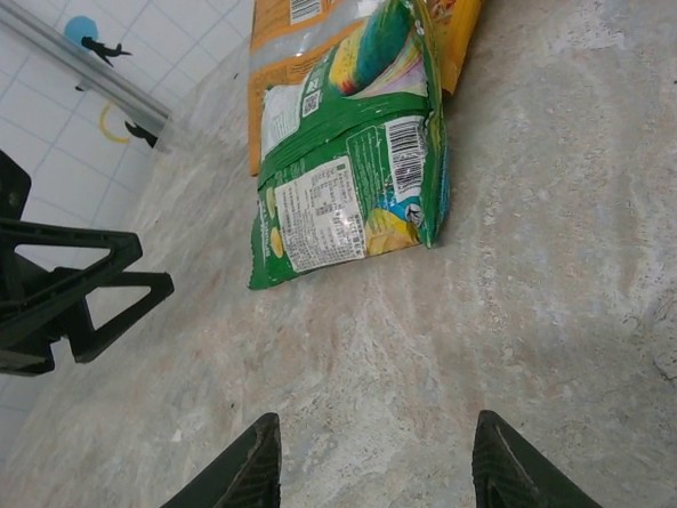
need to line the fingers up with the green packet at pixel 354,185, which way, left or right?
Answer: left
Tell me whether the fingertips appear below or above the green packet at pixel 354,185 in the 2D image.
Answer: below
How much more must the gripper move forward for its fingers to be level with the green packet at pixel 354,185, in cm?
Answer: 13.8
